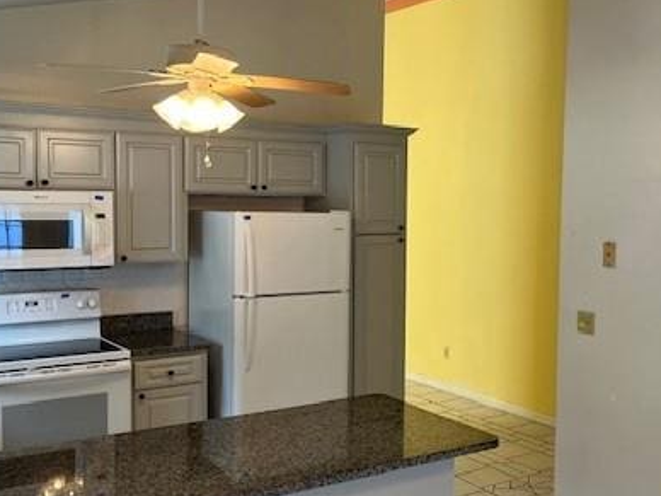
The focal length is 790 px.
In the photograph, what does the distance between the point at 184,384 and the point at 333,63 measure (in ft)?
7.75

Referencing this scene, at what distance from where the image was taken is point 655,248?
11.6 feet

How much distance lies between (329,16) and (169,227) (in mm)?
1867

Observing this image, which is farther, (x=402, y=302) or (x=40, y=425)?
(x=402, y=302)

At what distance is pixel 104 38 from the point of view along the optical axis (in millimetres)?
4632

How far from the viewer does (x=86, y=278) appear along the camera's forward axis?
4.67 m

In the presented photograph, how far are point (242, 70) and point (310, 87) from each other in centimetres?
197

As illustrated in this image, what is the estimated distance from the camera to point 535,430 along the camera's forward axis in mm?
5672

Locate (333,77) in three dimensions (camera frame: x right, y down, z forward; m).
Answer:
(0.02, -1.15, 5.37)

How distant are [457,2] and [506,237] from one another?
2063 mm

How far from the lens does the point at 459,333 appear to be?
6.76 meters

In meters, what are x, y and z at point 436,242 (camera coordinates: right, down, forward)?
(0.96, -0.05, 7.03)

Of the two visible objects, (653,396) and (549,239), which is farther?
(549,239)

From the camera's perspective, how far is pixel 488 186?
6371 millimetres

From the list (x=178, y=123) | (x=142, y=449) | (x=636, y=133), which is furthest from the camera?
(x=636, y=133)

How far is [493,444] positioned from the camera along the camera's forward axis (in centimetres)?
224

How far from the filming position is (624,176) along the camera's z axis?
367 cm

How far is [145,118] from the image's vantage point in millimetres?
4509

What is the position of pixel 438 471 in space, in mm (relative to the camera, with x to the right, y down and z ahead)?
(315, 649, 2255)

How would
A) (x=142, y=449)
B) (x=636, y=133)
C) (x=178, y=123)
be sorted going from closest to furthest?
(x=142, y=449)
(x=178, y=123)
(x=636, y=133)

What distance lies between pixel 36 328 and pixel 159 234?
81 cm

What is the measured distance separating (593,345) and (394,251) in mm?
1641

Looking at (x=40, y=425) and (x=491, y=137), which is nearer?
(x=40, y=425)
